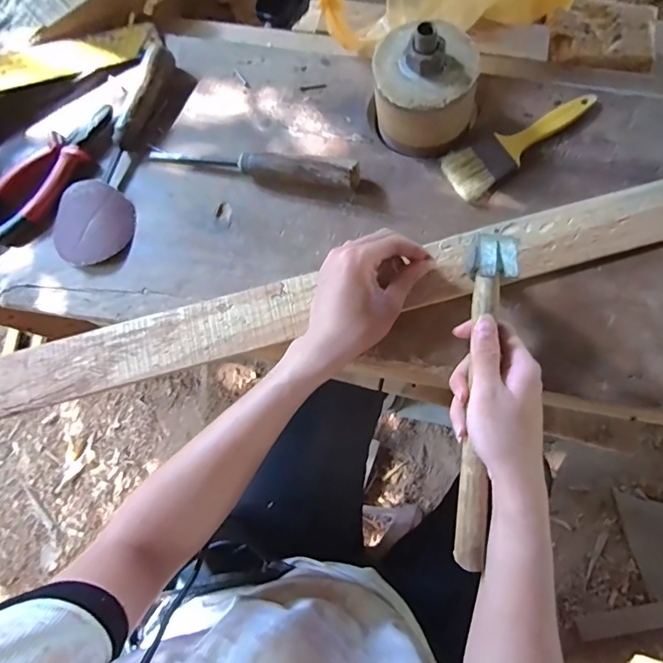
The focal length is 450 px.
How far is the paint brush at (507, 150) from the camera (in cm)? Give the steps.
Edge pixels: (453, 188), (595, 94)
True size across the view ≈ 18.0 cm
Apparent size = √((595 - 453)² + (188 - 94)²) = 170 px
Distance = focal length · true size / apparent size = 450 · 18.0 / 170 = 47.6 cm
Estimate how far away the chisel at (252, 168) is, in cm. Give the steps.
Edge pixels: (149, 152), (360, 176)
True size across the view ≈ 22.4 cm
Apparent size = √((360 - 149)² + (176 - 152)²) = 212 px
Distance = focal length · true size / apparent size = 450 · 22.4 / 212 = 47.5 cm
